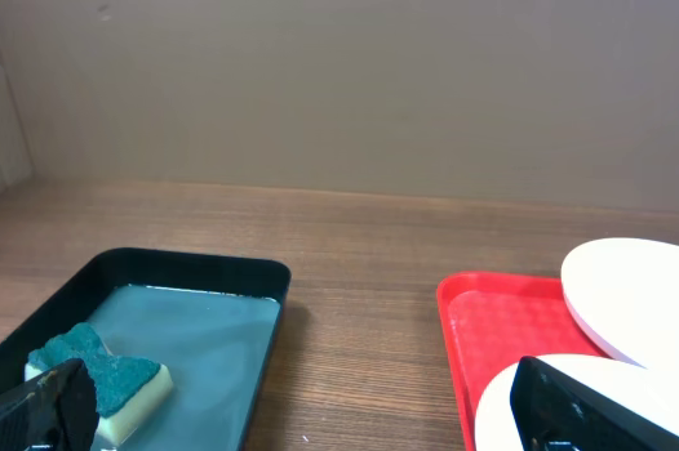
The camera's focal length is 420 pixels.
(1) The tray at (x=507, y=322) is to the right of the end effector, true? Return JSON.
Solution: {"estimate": true}
